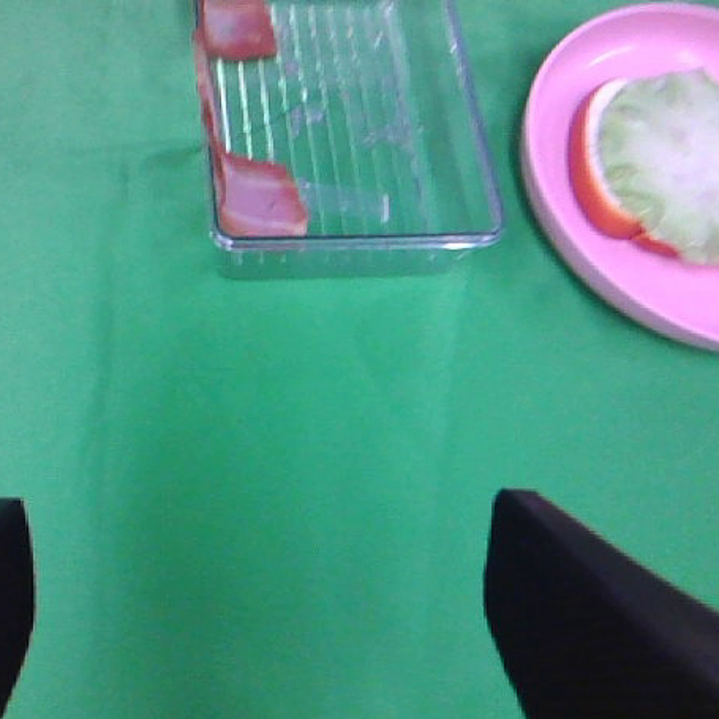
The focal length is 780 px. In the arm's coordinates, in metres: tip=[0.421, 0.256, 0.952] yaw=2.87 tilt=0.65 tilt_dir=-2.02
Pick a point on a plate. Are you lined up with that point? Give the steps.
Plate: at (705, 307)
Going straight down, the gripper lands at: (174, 560)
Gap right in the picture ~ 0.268 m
Gap up in the picture ~ 0.129 m
Picture right, in the arm's axes = (cos(yaw), sin(yaw)) = (cos(2.87), sin(2.87)) = (-0.963, 0.268)
Picture up, in the arm's axes = (-sin(yaw), cos(yaw)) = (-0.268, -0.963)
Move = gap right * picture right + gap up * picture up = 0.268 * (-0.963, 0.268) + 0.129 * (-0.268, -0.963) = (-0.293, -0.052) m
Target = tip + move = (0.421, 0.256) + (-0.293, -0.052) = (0.128, 0.204) m
Distance to move = sqrt((-0.293)**2 + (-0.052)**2) = 0.298 m
Lined up (within 0.02 m)? 0.298 >= 0.02, so no
